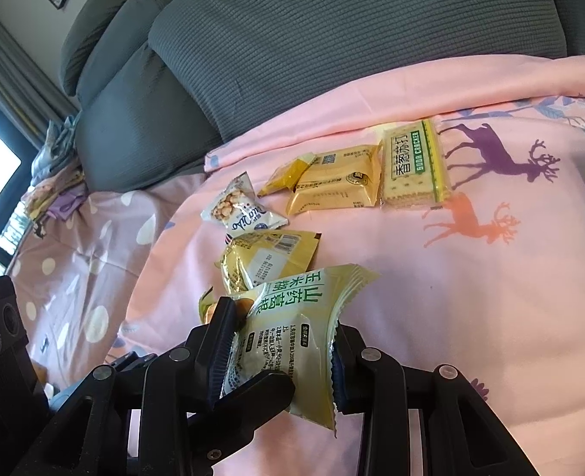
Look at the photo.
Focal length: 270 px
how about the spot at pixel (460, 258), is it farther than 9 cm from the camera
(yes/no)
Yes.
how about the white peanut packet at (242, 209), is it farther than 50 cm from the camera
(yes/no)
No.
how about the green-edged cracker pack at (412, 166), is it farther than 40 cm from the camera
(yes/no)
No.
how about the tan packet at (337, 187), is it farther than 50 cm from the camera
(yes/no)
No.
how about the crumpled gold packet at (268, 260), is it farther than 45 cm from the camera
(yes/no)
No.
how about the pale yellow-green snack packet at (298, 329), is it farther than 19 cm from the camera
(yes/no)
No.
